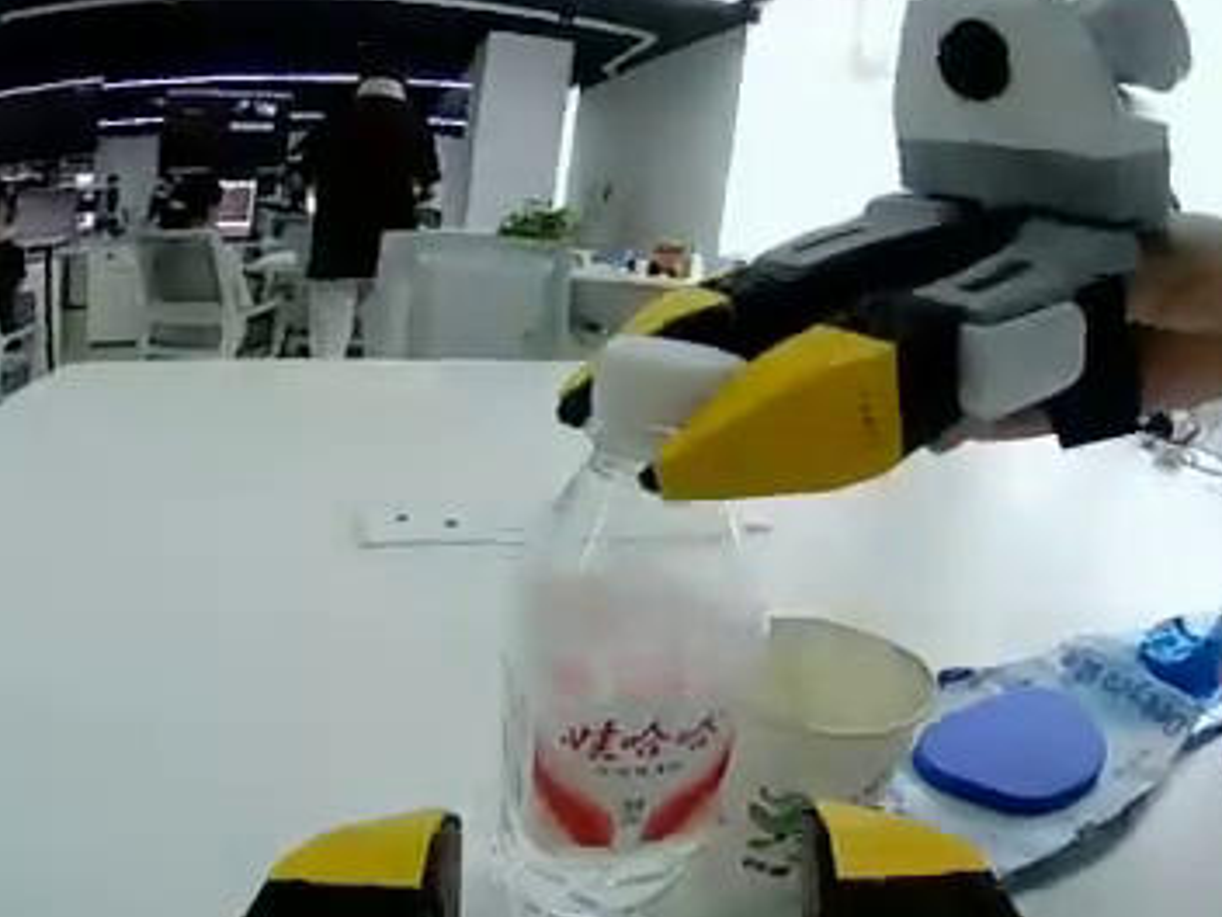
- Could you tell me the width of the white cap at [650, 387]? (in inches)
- 1.0 in
